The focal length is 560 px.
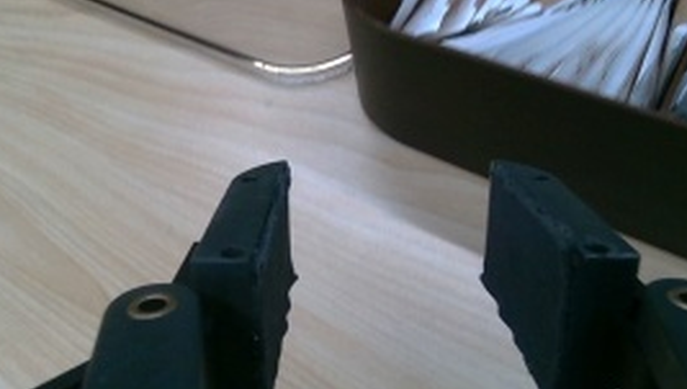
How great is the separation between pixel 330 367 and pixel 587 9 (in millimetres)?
154

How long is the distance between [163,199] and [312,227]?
0.068 metres

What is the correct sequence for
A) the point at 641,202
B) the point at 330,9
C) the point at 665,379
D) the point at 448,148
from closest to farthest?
1. the point at 665,379
2. the point at 641,202
3. the point at 448,148
4. the point at 330,9

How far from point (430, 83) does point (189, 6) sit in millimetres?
179

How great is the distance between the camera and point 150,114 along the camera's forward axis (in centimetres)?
26.8

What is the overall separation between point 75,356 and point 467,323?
0.140 m

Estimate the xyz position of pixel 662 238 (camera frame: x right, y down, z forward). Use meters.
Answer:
(0.109, 0.015, 0.191)

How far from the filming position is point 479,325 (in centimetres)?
19.2

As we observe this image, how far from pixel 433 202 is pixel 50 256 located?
0.516 ft

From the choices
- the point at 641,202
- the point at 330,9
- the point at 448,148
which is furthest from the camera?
the point at 330,9

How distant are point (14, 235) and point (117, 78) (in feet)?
0.306

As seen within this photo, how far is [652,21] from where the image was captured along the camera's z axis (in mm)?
187

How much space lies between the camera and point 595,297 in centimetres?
7.2

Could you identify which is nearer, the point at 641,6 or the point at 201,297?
the point at 201,297

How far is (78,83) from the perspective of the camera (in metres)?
0.287

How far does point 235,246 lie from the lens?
0.244 ft

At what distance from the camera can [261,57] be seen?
280 millimetres

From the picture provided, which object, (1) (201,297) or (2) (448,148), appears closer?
(1) (201,297)

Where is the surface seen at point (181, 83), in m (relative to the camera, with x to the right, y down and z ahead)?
(-0.081, -0.055, 0.277)

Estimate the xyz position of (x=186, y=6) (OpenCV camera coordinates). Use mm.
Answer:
(-89, -106, 311)

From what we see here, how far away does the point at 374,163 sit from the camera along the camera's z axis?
0.767 ft

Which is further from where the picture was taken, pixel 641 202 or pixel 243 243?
pixel 641 202

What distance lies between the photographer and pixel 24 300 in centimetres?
22.1
